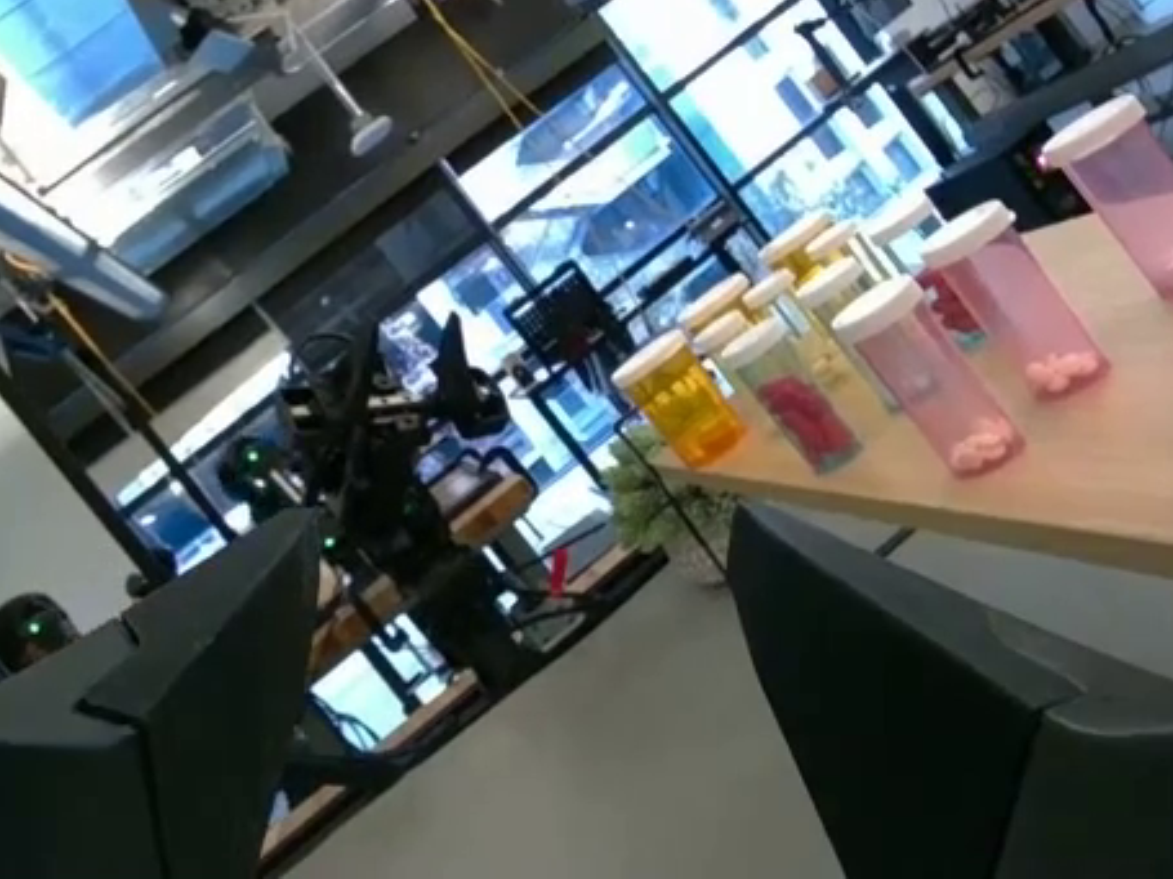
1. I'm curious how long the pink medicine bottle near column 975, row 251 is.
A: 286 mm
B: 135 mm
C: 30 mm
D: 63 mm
D
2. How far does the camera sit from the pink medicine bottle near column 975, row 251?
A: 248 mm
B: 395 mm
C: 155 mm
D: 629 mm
A
